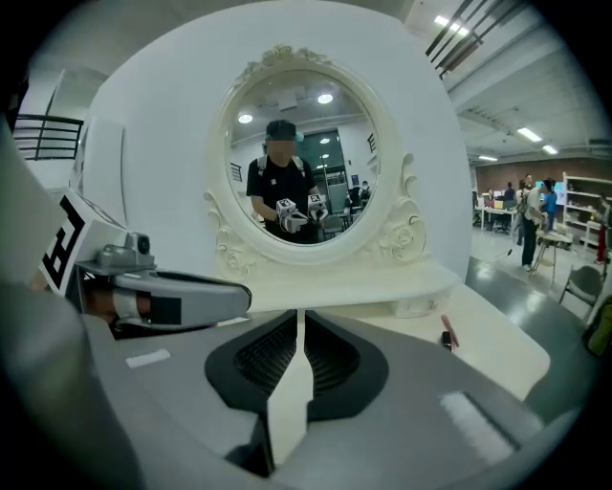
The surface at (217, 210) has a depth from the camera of 39.9 cm.
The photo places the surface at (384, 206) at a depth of 34.0 cm.
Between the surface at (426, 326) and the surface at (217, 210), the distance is 64.3 cm.
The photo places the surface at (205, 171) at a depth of 39.2 cm.
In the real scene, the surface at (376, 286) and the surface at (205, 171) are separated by 60.6 cm, point to point.
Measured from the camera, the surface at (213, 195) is 38.1 cm away.
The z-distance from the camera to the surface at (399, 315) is 30.2 cm.
